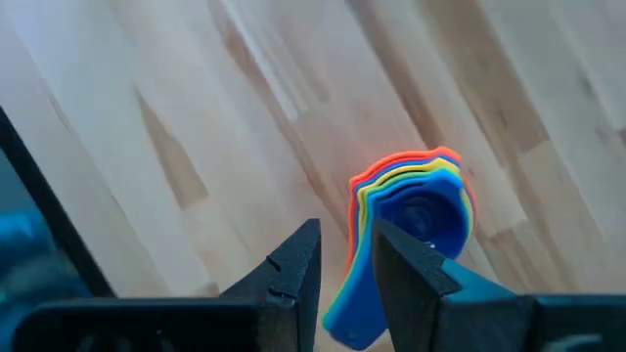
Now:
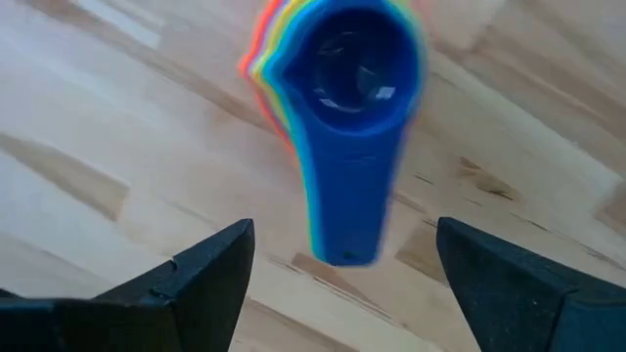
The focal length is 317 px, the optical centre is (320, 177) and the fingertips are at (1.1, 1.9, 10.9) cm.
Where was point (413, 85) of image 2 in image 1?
[455, 253]
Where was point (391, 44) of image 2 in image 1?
[450, 223]
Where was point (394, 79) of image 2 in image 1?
[440, 241]
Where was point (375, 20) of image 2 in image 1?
[449, 206]
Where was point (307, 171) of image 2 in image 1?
[355, 272]
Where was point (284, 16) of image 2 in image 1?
[396, 172]
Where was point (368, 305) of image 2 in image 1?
out of view
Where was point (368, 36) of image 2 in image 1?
[439, 210]
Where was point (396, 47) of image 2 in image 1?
[453, 226]
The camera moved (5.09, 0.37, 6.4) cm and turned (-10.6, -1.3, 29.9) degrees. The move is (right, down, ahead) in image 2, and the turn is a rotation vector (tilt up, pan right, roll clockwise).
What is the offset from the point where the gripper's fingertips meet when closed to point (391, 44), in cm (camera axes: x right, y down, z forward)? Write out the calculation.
Match in image 1: (450, 223)
Lens distortion: small
With the camera's turn undone = (450, 223) rotated by (10.6, 1.3, -29.9) degrees = (450, 93)
Shift in x = 450 - 391 = 59 px
Pixels from centre = 450 - 320 = 130 px
Depth = (focal length * move right - pixels from centre * move ahead) / shift = (317 * 5.09 - 130 * 6.4) / 59 = (1613.53 - 832) / 59 = 781.53 / 59 = 13.2 cm
Right of the camera = (x - centre x) * depth / focal length = (391 - 320) * 13.2 / 317 = 3.0 cm
Down from the camera = (y - centre y) * depth / focal length = (44 - 177) * 13.2 / 317 = -5.5 cm
Offset = (right, down, depth) - fingertips = (3.0, -5.5, 13.2) - (1.1, 1.9, 10.9) = (1.9, -7.4, 2.3) cm
Between the fingers? no
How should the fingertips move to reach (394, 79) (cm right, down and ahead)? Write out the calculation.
Match in image 1: (440, 241)
Lens distortion: small
With the camera's turn undone = (440, 241) rotated by (10.6, 1.3, -29.9) degrees = (449, 114)
Shift in x = 449 - 394 = 55 px
Pixels from centre = 449 - 320 = 129 px
Depth = (focal length * move right - pixels from centre * move ahead) / shift = (317 * 5.09 - 129 * 6.4) / 55 = (1613.53 - 825.6) / 55 = 787.93 / 55 = 14.3 cm
Right of the camera = (x - centre x) * depth / focal length = (394 - 320) * 14.3 / 317 = 3.3 cm
Down from the camera = (y - centre y) * depth / focal length = (79 - 177) * 14.3 / 317 = -4.4 cm
Offset = (right, down, depth) - fingertips = (3.3, -4.4, 14.3) - (1.1, 1.9, 10.9) = (2.2, -6.3, 3.4) cm
Between the fingers? no
